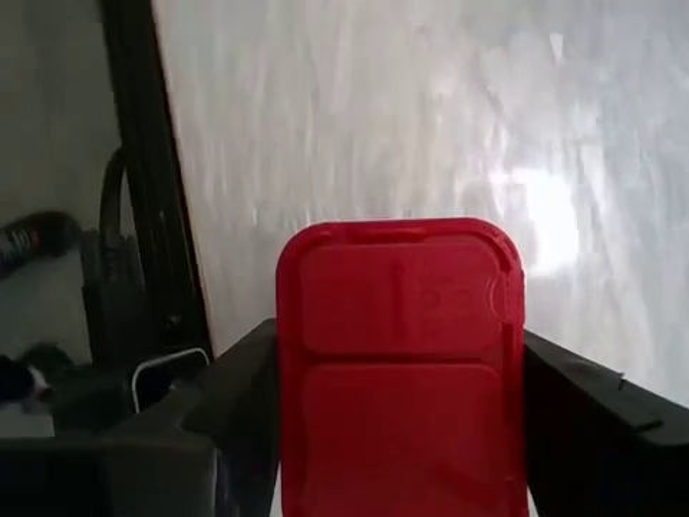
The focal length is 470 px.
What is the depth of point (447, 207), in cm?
16.7
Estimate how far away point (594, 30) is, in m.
0.165
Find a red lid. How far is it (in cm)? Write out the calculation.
Location: (402, 289)
Edges: (281, 370), (521, 367)
Size in the image = √((521 − 281)² + (370 − 367)²) = 240 px
Real size ≈ 4.4 cm
Depth = focal length × real size ÷ size in the image = 470 × 4.4 ÷ 240 = 8.6 cm
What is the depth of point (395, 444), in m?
0.084
